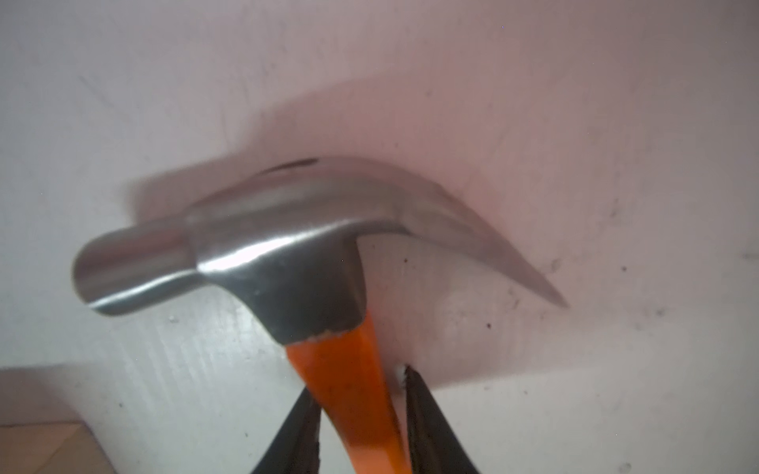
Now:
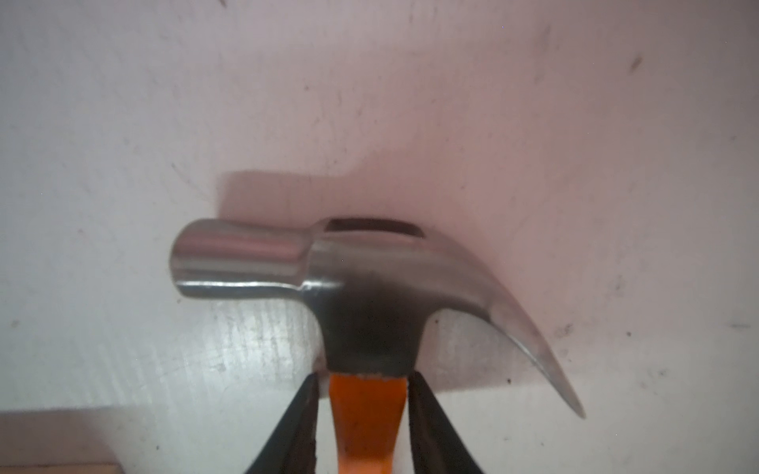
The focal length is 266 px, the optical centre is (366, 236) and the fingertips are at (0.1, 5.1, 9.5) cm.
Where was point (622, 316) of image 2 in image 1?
[618, 248]
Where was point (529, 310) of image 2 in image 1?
[514, 243]
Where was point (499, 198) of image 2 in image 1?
[472, 110]
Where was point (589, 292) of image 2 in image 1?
[580, 220]
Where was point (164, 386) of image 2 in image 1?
[116, 342]
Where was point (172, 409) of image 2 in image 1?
[130, 364]
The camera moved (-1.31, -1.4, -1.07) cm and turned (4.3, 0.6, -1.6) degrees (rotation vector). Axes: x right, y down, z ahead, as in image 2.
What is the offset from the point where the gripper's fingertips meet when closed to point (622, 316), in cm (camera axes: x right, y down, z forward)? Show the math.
Same point in image 1: (618, 248)
Lens distortion: small, but non-square pixels can throw off triangulation
Depth by eye ≈ 9.0 cm
Right of the camera ≈ 8.7 cm
Down from the camera ≈ 2.5 cm
From the fingertips = (right, down, depth) - fingertips = (8.7, 2.5, 9.0) - (0.1, 5.1, 9.5) = (8.6, -2.6, -0.5) cm
Would closing now pinch that exact spot? no
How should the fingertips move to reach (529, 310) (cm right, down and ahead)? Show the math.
Same point in image 1: (514, 243)
Lens distortion: small, but non-square pixels can throw off triangulation
Depth by eye ≈ 9.0 cm
Right of the camera ≈ 5.5 cm
Down from the camera ≈ 2.3 cm
From the fingertips = (right, down, depth) - fingertips = (5.5, 2.3, 9.0) - (0.1, 5.1, 9.5) = (5.4, -2.8, -0.5) cm
Would closing now pinch that exact spot? no
